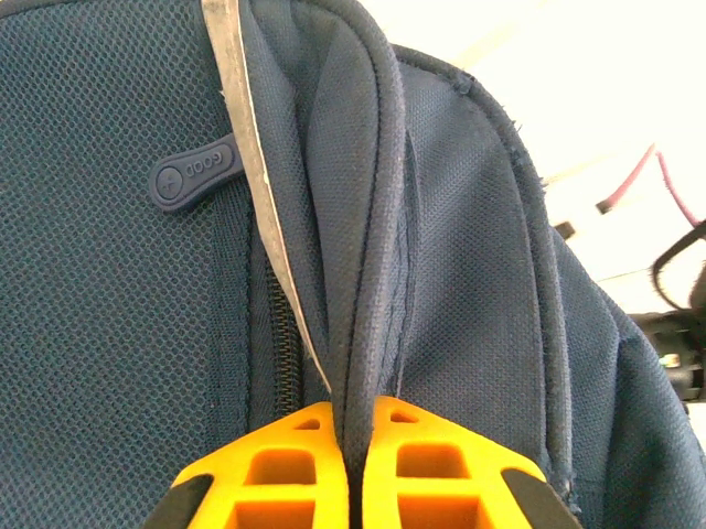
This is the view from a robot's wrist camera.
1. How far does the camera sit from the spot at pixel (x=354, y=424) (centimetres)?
About 7.5 cm.
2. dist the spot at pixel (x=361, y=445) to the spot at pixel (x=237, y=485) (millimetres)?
About 20 mm.
